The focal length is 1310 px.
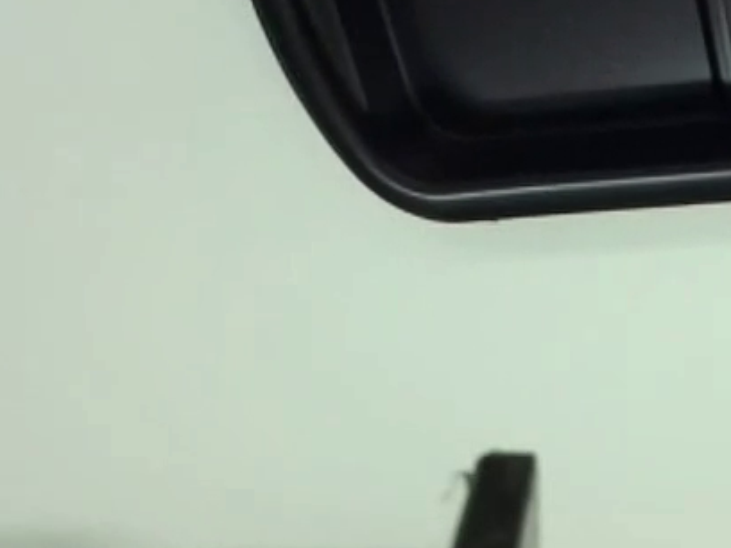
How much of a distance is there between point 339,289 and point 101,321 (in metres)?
0.113

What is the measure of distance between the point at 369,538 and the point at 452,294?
0.427ft

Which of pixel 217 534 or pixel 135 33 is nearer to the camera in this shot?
pixel 135 33

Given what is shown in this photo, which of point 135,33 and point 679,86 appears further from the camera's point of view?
point 135,33

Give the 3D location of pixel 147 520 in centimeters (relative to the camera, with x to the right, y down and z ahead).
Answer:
(-9.0, 10.6, 58.8)

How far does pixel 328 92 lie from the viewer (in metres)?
0.417

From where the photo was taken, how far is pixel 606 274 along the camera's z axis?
42.2 centimetres

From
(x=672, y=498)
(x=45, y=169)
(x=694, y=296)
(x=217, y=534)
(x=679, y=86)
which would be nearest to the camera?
(x=679, y=86)

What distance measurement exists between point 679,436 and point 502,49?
14.6cm

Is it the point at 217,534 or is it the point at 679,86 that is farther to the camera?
the point at 217,534

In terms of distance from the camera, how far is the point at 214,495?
562 millimetres

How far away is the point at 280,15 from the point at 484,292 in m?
0.112

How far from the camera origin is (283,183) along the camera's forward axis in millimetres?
466

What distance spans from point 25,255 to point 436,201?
0.199 metres

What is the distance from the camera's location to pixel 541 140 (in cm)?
40.2

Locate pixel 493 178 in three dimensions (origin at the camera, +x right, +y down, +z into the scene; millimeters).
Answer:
(39, -29, 401)

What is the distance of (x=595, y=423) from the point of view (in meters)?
0.454

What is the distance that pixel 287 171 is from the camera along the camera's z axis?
46.3cm

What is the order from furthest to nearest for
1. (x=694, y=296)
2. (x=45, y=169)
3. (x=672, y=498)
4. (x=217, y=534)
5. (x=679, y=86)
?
1. (x=217, y=534)
2. (x=45, y=169)
3. (x=672, y=498)
4. (x=694, y=296)
5. (x=679, y=86)

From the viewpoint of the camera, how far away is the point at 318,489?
53.3 centimetres

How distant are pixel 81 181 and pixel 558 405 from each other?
0.630 ft

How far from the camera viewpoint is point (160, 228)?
50.3 centimetres

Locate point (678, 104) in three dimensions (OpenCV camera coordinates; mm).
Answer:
(91, -50, 379)
